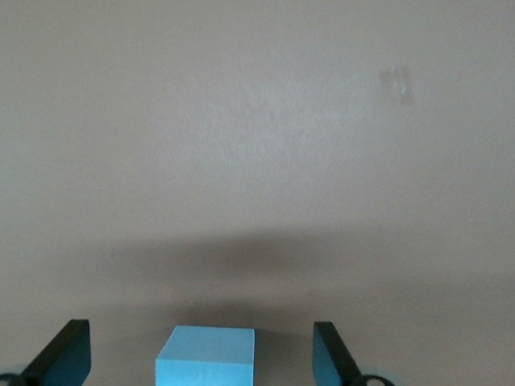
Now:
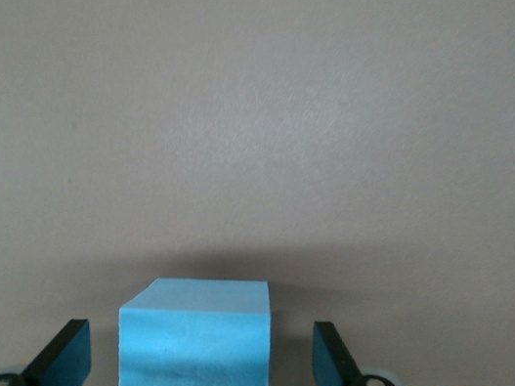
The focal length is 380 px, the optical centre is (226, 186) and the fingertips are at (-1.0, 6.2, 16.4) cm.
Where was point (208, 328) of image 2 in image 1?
[213, 373]
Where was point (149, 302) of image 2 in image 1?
[174, 352]
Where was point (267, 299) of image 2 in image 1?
[253, 347]
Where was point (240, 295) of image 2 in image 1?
[234, 344]
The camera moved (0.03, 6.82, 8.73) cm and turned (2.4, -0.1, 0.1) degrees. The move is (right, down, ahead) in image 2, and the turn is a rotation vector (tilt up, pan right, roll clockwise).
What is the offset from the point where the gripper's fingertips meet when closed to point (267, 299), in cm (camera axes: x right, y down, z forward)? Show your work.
Same point in image 1: (253, 347)
Lens distortion: small
Corrected for the turn = (253, 347) rotated by (-2.4, 0.1, -0.1) degrees = (254, 366)
Disparity in y = 366 − 299 = 67 px
Pixels from centre = 366 − 186 = 180 px
Depth = (focal length × move down − pixels from centre × move ahead) / disparity = (380 × 6.82 − 180 × 8.73) / 67 = (2591.6 − 1571.4) / 67 = 1020.2 / 67 = 15.2 cm
Right of the camera = (x − centre x) × depth / focal length = (267 − 226) × 15.2 / 380 = 1.6 cm
Down from the camera = (y − centre y) × depth / focal length = (299 − 186) × 15.2 / 380 = 4.5 cm
From the fingertips = (right, down, depth) − fingertips = (1.6, 4.5, 15.2) − (-1.0, 6.2, 16.4) = (2.6, -1.7, -1.2) cm
If I closed now, would that point be between the fingertips? maybe
